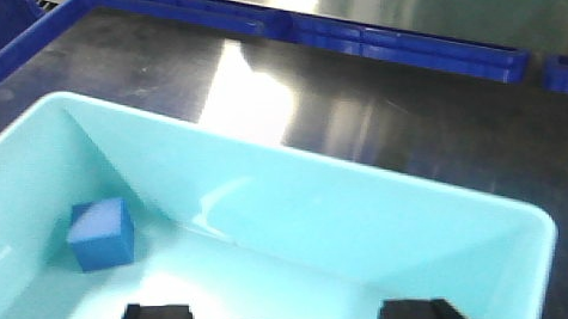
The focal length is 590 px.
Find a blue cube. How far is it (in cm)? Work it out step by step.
Position in the image: (101, 235)
Edges: (94, 202), (107, 268)
Apparent size = √((107 − 94)² + (268 − 202)²) = 67 px
Physical size ≈ 4.6 cm
Depth = focal length × physical size / apparent size = 590 × 4.6 / 67 = 40.5 cm
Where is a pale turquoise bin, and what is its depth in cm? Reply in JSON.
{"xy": [255, 233], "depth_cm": 40.7}
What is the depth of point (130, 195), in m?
0.437
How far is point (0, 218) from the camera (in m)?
0.374
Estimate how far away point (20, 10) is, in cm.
153.0
